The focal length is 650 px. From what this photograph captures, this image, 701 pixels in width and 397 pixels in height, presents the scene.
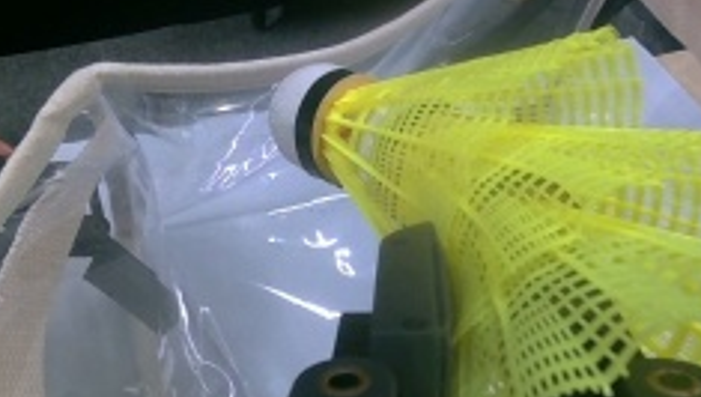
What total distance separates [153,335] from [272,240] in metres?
0.081

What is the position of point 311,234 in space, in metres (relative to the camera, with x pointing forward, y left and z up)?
(0.364, 0.021, -0.020)

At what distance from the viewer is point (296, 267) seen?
350 mm

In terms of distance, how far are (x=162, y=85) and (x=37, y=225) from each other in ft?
0.200

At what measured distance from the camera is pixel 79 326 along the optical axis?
32.3 centimetres

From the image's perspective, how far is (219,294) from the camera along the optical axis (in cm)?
33.8

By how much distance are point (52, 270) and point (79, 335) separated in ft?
0.424

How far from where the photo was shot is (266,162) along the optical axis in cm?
39.2

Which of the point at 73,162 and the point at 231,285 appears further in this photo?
the point at 231,285

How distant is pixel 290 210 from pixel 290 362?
0.309 ft

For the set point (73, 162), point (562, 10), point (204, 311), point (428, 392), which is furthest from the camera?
point (204, 311)

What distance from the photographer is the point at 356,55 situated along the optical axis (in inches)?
7.67

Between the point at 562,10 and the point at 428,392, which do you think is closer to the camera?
the point at 428,392

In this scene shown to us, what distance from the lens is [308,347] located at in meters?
0.320

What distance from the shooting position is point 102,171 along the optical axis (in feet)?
0.705

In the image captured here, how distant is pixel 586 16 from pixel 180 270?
23.9 centimetres

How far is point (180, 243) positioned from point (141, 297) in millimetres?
95

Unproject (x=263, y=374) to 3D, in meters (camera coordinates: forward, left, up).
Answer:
(0.310, 0.041, -0.084)

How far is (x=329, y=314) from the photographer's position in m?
0.332

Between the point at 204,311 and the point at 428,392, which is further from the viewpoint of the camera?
the point at 204,311

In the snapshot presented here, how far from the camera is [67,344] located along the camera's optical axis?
317 mm

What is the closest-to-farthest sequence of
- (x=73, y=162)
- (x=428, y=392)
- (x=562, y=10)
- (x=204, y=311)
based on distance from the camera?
(x=428, y=392) < (x=73, y=162) < (x=562, y=10) < (x=204, y=311)

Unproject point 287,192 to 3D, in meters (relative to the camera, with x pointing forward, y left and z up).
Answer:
(0.382, 0.035, 0.003)
